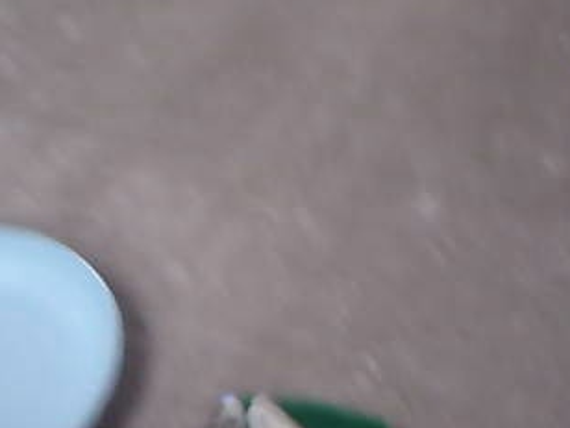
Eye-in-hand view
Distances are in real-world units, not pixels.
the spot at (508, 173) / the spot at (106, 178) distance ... 10.2 in
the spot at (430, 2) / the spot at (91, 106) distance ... 11.5 in
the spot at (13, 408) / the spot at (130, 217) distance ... 6.1 in
